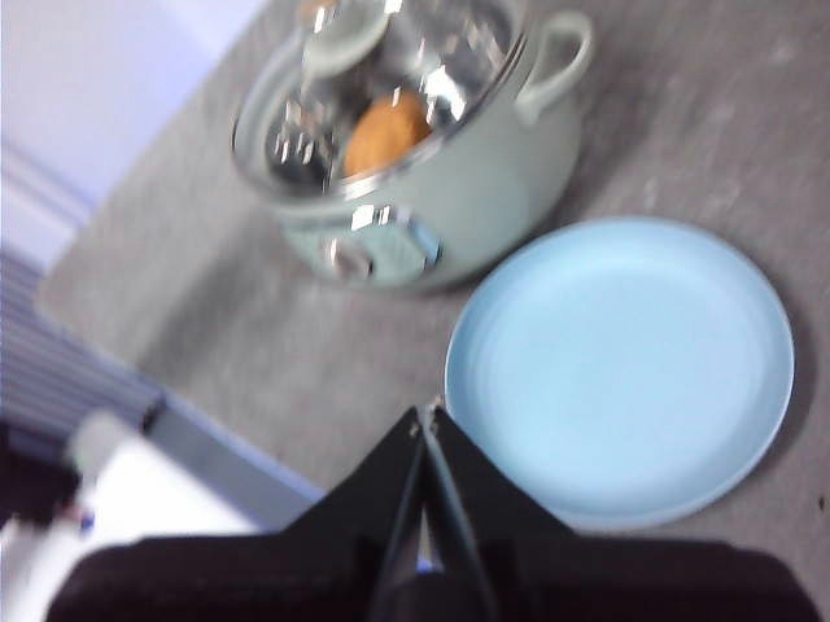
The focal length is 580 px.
Counting only the direction the gripper points, the wide light-blue plate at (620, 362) is ahead of the jaw tips by 21cm.
The lateral move that lines the hand up with the wide light-blue plate is 12cm to the right.
